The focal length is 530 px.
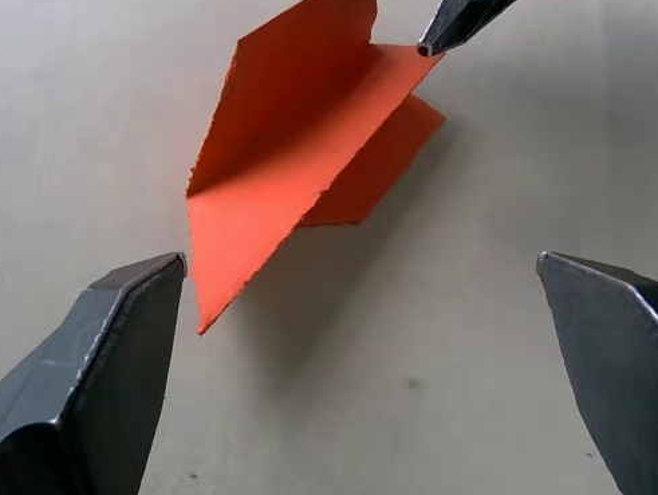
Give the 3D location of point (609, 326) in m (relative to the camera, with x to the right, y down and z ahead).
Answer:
(0.043, 0.012, 0.081)

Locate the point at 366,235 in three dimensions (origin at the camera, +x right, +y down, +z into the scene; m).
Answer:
(0.013, -0.004, 0.183)

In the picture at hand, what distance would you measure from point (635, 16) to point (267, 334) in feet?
0.964

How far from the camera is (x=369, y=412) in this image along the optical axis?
0.485ft

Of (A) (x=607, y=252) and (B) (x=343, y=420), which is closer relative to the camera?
(B) (x=343, y=420)

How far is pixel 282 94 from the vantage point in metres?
0.167

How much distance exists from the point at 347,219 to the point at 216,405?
0.255 ft

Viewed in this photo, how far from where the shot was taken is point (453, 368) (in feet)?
0.524

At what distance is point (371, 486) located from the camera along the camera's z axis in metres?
0.136

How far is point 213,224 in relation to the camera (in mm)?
150

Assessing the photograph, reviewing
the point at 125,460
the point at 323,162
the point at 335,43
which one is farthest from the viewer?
the point at 335,43

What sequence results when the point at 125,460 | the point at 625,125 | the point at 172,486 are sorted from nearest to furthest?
the point at 125,460
the point at 172,486
the point at 625,125

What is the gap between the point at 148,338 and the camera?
80 millimetres

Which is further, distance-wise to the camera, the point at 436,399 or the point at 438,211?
the point at 438,211

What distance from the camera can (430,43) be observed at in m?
0.155

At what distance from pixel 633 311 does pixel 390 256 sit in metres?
0.107

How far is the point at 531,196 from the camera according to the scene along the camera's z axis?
8.18 inches

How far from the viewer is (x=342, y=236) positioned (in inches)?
7.15

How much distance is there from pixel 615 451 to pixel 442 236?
11.6 centimetres

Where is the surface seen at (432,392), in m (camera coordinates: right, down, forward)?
(0.030, 0.042, 0.154)

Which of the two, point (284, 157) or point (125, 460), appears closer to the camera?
point (125, 460)

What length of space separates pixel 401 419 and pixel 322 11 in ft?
0.418

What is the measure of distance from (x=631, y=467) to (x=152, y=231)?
0.141m
